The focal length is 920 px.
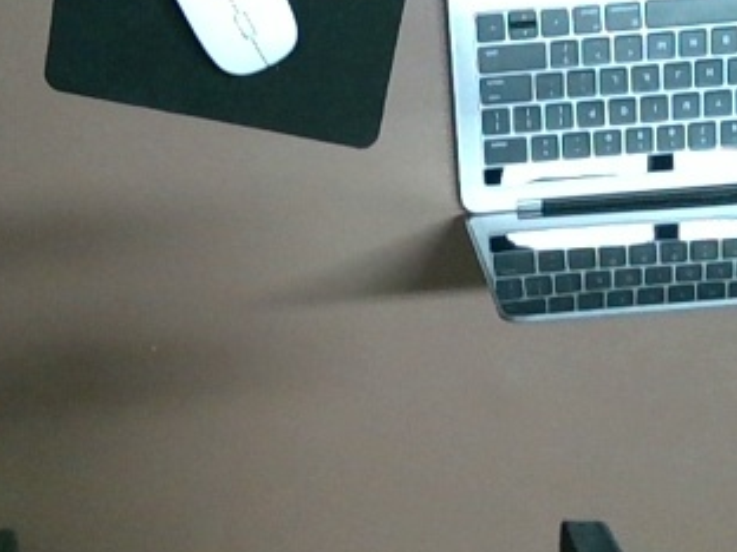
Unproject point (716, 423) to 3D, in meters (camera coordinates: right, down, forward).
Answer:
(0.224, 0.094, 0.600)

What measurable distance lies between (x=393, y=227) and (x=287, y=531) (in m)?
0.219

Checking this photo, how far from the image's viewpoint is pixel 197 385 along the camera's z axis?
23.46 inches

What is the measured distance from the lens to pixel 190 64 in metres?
0.540

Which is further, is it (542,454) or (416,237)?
(542,454)

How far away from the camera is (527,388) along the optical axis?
1.951 feet

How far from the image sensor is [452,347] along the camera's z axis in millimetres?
588

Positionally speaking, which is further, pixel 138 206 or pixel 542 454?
pixel 542 454

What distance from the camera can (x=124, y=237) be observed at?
0.570 meters

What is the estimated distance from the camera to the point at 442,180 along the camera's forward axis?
559 mm

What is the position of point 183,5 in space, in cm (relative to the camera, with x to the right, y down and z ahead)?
(-10.6, -15.4, 51.0)

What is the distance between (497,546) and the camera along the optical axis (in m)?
0.625

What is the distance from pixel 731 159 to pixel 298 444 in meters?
0.324

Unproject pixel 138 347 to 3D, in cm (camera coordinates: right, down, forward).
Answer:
(-14.8, 4.6, 58.9)

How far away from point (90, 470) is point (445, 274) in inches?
10.54

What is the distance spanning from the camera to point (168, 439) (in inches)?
23.87

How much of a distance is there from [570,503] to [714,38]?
30.9cm

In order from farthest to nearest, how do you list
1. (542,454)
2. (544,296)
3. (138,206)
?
(542,454) → (138,206) → (544,296)

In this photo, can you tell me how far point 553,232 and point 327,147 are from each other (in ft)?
0.477

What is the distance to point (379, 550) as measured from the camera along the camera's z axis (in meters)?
0.627

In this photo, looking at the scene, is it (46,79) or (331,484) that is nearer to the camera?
(46,79)

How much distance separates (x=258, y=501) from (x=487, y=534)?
6.04 inches

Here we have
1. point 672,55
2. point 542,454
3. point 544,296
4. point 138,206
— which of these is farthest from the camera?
point 542,454
